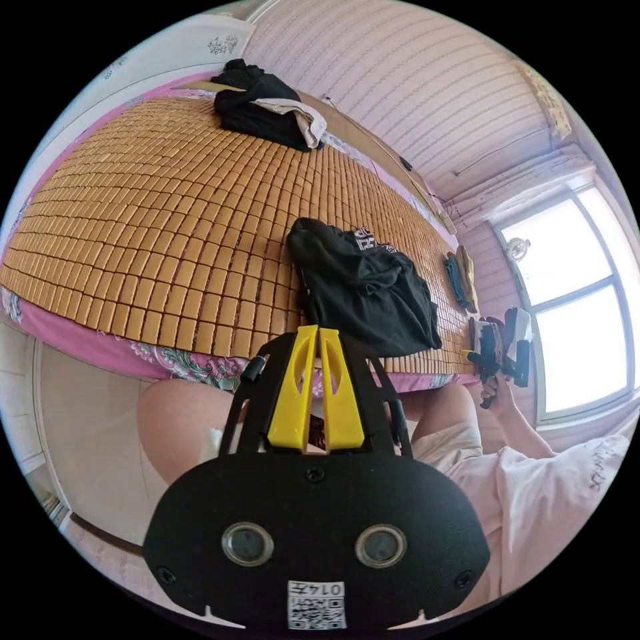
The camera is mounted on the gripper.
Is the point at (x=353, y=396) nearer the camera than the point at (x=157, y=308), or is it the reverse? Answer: The point at (x=353, y=396) is in front.
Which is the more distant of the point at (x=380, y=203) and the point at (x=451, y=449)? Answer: The point at (x=380, y=203) is farther.
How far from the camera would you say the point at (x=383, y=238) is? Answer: Somewhere near 53.4 centimetres.
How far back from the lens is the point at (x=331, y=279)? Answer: I'd estimate 30.7 centimetres.
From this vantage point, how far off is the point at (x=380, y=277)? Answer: That's 33.5 centimetres.
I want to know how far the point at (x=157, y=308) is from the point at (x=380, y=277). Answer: It's about 36.3 centimetres.
